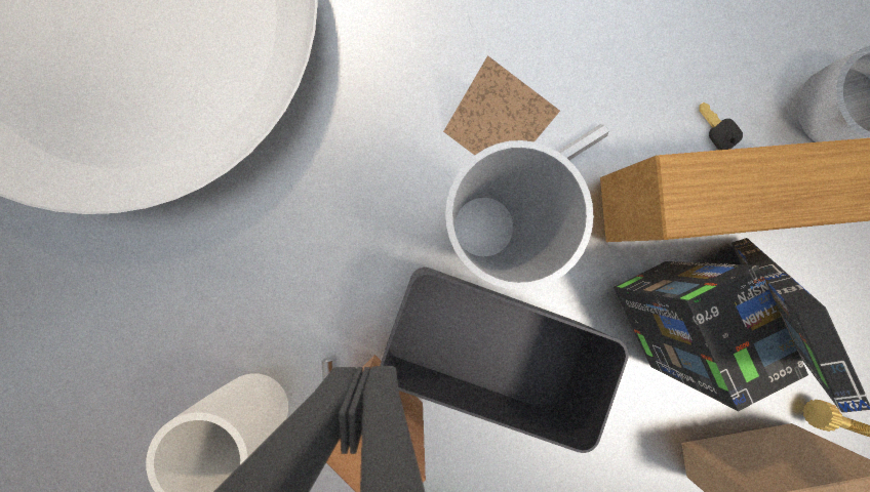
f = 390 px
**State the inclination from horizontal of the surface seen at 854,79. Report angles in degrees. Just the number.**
0

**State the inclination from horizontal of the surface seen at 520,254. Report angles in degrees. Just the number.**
84

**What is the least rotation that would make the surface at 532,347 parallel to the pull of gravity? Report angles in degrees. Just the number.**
90

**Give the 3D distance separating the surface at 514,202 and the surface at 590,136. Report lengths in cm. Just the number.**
7

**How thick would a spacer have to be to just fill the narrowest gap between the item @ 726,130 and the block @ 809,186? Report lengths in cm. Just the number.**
1

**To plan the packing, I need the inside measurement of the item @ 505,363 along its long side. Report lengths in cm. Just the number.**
12

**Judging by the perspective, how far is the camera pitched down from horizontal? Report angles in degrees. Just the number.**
87

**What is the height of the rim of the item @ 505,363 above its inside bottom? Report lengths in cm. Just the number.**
5

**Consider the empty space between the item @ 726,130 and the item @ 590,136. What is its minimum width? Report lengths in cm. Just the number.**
7

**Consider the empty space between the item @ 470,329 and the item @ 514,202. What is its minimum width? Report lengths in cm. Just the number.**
1

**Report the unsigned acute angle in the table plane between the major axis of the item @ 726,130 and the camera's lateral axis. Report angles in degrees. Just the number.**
51

